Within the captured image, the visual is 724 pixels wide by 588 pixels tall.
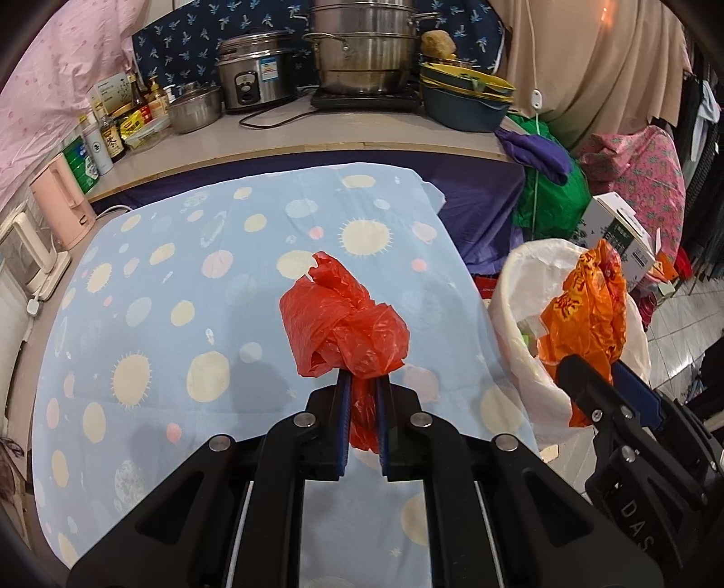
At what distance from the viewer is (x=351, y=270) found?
31.7 centimetres

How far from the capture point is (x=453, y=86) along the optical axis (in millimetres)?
448

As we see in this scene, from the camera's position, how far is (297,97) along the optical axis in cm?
73.3

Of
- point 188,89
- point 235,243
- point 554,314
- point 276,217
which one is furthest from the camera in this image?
point 188,89

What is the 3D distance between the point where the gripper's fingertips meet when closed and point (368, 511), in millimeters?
143

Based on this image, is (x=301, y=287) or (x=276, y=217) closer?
(x=301, y=287)

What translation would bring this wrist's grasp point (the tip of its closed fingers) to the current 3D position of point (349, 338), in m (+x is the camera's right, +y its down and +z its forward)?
(-0.005, -0.018, -0.029)

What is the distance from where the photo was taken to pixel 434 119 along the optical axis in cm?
57.8

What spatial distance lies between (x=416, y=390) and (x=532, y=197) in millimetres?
707

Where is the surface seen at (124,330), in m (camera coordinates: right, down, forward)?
(-0.302, 0.048, 0.254)

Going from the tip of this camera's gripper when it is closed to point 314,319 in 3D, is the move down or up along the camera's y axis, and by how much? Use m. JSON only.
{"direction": "up", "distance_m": 0.024}

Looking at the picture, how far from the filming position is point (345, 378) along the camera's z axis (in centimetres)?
10.0

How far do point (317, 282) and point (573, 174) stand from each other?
3.044 feet

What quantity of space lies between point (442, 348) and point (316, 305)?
0.604 feet

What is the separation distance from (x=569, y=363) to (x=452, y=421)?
14.1 cm

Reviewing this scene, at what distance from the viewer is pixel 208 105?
591 mm

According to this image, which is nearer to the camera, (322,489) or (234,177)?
(322,489)

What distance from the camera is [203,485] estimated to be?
47 millimetres

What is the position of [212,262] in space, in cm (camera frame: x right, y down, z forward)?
(-19.4, -4.1, 32.2)

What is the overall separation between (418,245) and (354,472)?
10.55 inches

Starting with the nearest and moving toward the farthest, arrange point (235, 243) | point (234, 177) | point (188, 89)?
point (235, 243) → point (234, 177) → point (188, 89)

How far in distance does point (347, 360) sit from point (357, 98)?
69.0 cm

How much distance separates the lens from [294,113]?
609mm

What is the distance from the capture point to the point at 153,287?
0.30 m

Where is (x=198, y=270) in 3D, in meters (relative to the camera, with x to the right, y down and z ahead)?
(-0.212, -0.030, 0.315)

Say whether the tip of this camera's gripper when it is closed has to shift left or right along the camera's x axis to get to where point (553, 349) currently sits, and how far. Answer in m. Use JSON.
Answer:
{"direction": "right", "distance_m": 0.099}

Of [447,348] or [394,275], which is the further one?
[394,275]
